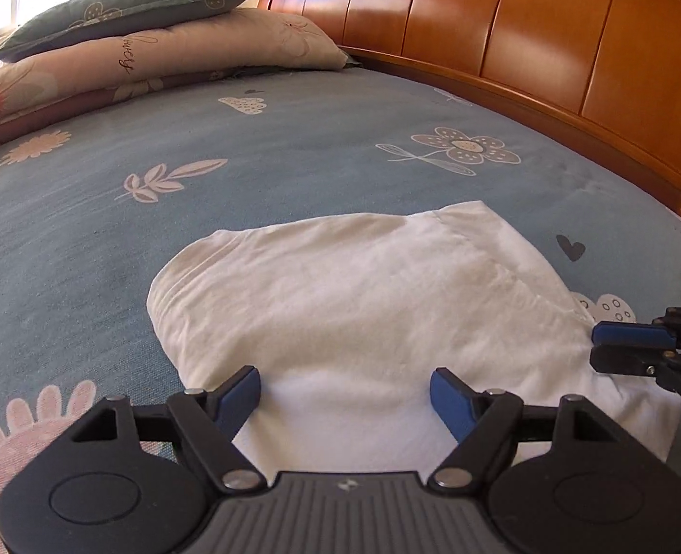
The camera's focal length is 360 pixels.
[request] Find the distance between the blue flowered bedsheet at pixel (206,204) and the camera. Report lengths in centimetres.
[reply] Somewhere near 29.5 cm.
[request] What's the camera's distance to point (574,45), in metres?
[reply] Estimated at 0.518 m.
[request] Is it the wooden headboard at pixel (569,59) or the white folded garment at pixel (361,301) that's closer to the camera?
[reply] The closer one is the white folded garment.
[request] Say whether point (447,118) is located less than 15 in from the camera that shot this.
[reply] no
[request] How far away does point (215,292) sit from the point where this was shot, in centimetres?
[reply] It's about 17.4 cm away.
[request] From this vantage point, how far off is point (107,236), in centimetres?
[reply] Point (107,236) sits about 25.3 cm away.
